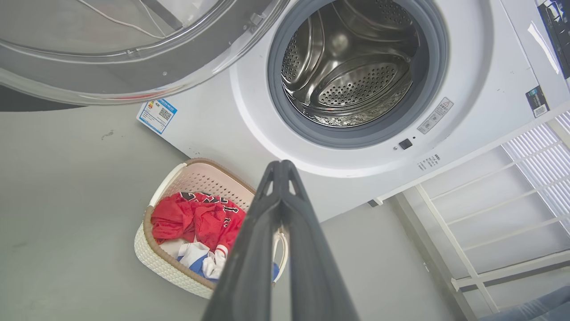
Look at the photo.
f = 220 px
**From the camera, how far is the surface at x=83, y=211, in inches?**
about 16.7 inches

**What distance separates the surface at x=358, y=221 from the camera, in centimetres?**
about 119.8 centimetres

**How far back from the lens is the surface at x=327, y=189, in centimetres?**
about 60.9 centimetres

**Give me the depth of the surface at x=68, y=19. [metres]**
about 0.186 metres

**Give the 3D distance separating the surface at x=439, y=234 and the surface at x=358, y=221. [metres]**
about 0.988 metres

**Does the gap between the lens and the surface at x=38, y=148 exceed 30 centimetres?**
yes

